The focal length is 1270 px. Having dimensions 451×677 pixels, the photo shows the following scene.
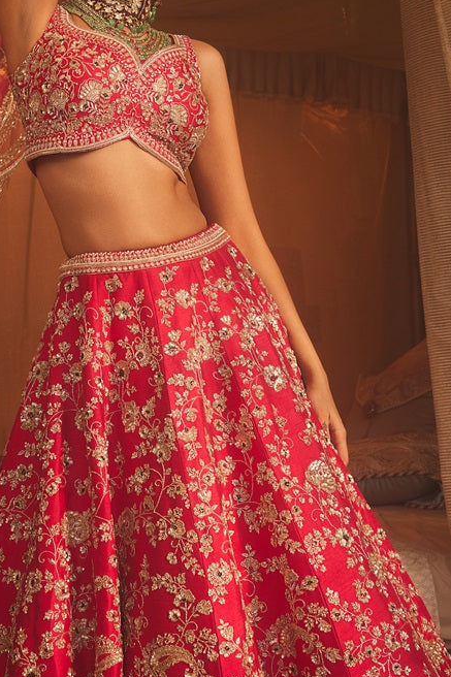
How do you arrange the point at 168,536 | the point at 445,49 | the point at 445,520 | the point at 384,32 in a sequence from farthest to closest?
the point at 384,32
the point at 445,520
the point at 445,49
the point at 168,536

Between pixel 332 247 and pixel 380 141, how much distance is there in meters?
0.39

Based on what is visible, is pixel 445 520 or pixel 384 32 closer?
pixel 445 520

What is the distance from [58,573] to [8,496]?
0.17 m

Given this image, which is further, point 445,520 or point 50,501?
point 445,520

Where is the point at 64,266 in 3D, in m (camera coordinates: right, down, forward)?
(-0.24, -0.11, 1.91)

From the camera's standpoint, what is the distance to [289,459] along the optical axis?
1808mm

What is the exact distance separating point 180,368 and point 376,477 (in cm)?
159

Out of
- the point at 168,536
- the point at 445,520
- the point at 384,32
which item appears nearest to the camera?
the point at 168,536

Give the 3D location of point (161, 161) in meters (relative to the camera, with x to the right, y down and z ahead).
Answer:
(-0.10, -0.26, 1.87)

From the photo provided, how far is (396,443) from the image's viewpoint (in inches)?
137

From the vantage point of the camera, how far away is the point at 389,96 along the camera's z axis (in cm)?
426

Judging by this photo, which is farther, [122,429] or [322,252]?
[322,252]

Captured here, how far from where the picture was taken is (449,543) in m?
2.70

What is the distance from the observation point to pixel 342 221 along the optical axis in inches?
168

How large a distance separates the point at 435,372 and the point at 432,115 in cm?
49

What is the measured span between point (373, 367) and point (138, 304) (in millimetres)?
2661

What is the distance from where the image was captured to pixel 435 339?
245cm

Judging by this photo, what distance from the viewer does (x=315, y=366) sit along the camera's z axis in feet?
6.71

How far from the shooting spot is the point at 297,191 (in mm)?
4186

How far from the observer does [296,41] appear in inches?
158

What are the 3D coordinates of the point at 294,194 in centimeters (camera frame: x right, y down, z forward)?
(23, -47, 418)

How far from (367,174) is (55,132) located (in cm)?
258
